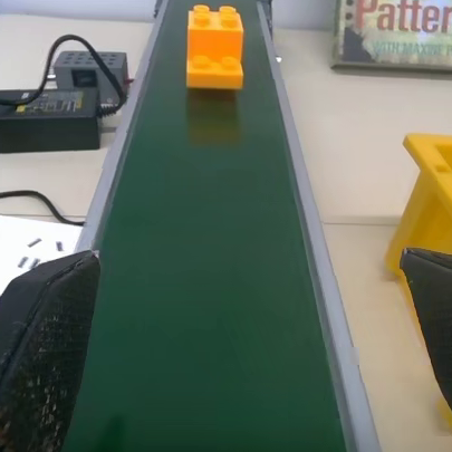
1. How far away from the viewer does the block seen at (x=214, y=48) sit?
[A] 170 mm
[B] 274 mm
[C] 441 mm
B
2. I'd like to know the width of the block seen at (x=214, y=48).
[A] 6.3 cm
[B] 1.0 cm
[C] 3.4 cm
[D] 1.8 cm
C
